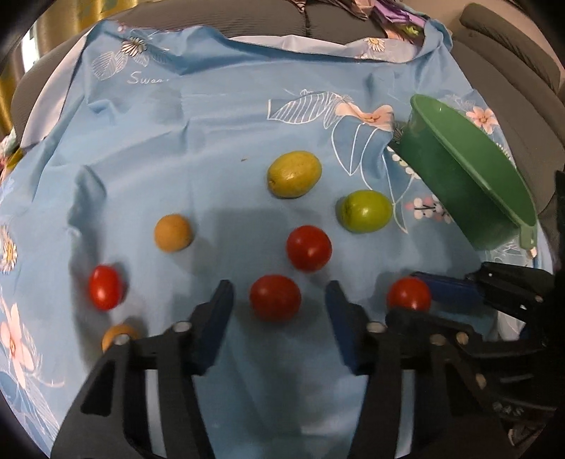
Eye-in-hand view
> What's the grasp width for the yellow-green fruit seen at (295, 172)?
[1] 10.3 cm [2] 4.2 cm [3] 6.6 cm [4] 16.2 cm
2
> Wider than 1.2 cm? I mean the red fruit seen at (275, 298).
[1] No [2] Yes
2
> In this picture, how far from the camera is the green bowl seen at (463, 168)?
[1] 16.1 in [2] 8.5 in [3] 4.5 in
3
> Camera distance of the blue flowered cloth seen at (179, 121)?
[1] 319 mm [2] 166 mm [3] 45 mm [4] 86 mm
2
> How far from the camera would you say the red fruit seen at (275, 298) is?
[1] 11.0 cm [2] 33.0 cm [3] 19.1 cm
1
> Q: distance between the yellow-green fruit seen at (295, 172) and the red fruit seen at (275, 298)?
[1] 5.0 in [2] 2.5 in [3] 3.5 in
3
